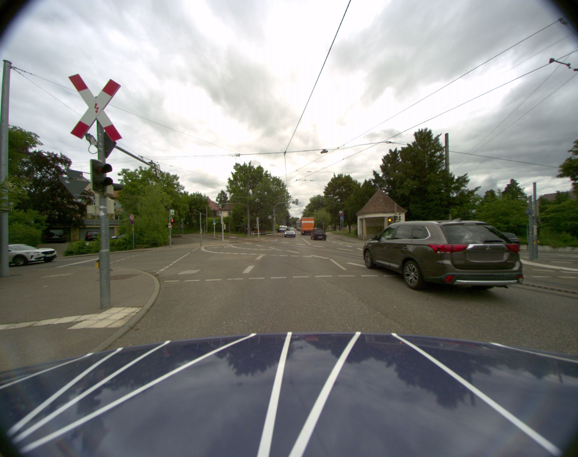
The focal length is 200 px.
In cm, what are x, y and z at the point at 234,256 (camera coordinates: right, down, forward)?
(-344, 159, 1242)

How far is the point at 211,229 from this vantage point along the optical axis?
198 feet

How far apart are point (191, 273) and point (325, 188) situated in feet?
120

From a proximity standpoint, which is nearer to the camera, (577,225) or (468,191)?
(468,191)

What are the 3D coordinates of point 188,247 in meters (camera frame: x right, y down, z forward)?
(-10.76, 1.72, 21.45)

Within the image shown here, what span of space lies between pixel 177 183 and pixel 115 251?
985 inches

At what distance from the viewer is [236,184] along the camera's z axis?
3822 cm

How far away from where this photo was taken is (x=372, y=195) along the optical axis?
26.2 m

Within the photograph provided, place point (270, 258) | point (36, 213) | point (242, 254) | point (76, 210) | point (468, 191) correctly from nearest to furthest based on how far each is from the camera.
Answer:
point (270, 258) → point (242, 254) → point (468, 191) → point (36, 213) → point (76, 210)

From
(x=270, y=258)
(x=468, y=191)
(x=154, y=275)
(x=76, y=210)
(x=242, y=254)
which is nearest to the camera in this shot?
(x=154, y=275)

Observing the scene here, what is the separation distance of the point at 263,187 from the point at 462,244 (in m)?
30.7

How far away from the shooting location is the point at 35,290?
6216mm

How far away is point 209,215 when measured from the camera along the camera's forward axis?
6780cm

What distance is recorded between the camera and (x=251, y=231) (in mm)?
38862

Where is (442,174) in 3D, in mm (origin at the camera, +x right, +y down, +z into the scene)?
(15482, -5690, 20557)

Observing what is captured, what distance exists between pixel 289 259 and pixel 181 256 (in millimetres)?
8080

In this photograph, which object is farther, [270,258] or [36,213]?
[36,213]

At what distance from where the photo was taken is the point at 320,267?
8670mm

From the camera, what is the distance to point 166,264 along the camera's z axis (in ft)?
35.9

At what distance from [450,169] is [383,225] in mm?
8840

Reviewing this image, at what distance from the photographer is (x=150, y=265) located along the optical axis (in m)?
11.0

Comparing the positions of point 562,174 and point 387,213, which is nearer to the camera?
point 562,174

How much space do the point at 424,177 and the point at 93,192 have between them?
86.6 ft
